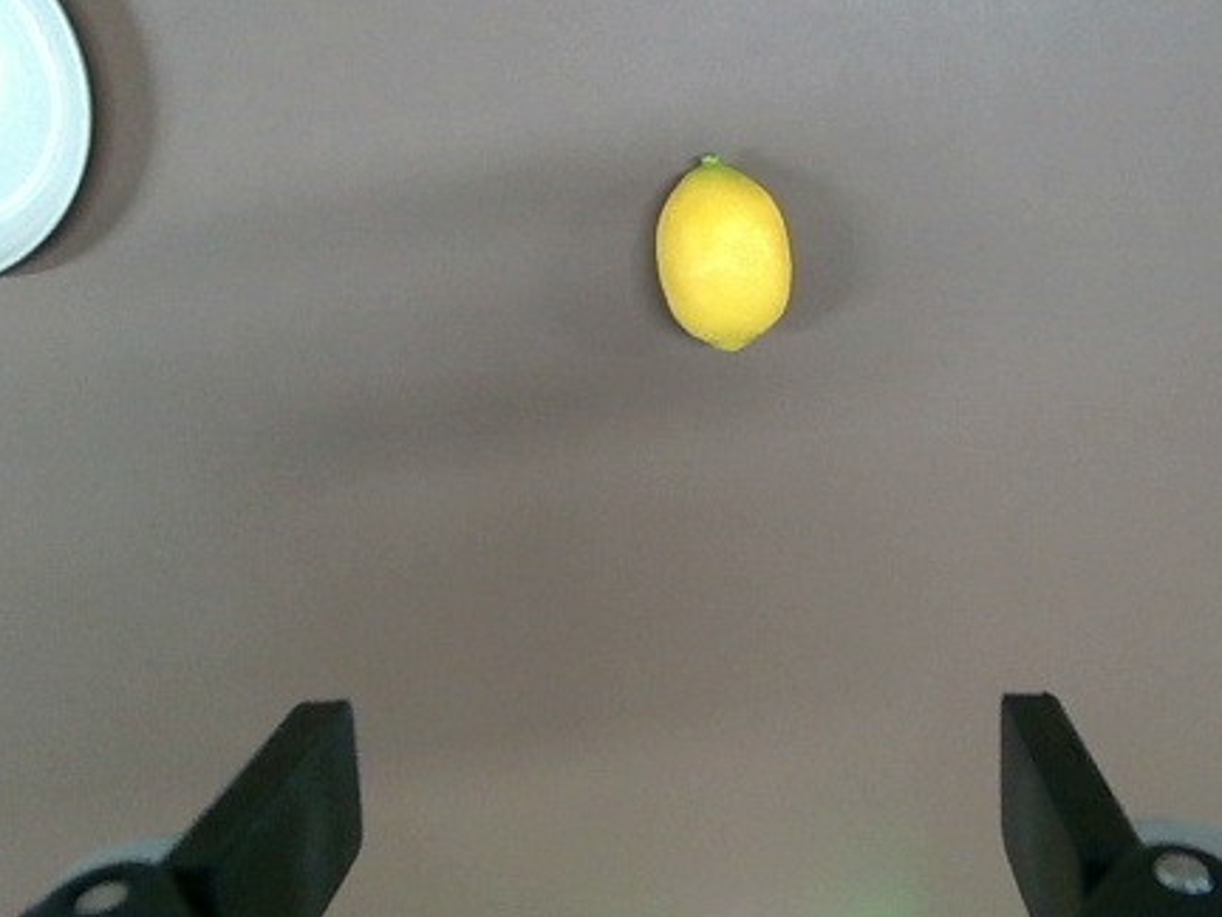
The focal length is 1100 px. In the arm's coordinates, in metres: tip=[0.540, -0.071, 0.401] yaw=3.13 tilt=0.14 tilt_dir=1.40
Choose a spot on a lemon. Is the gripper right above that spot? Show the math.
Lemon: at (725, 244)
Where the gripper would land: (737, 252)
Error right in the picture ≈ -0.005 m
Error up in the picture ≈ 0.004 m
Picture right, in the arm's axes = (cos(yaw), sin(yaw)) = (cos(3.13), sin(3.13)) = (-1.000, 0.012)
Picture up, in the arm's axes = (-sin(yaw), cos(yaw)) = (-0.012, -1.000)
Move = error right × picture right + error up × picture up = -0.005 × (-1.000, 0.012) + 0.004 × (-0.012, -1.000) = (0.005, -0.004) m
Goal = tip + move = (0.540, -0.071) + (0.005, -0.004) = (0.545, -0.075) m
Length of the move = √(0.005² + (-0.004)²) = 0.006 m
Lined up (within 0.02 m)? 0.006 < 0.02, so yes
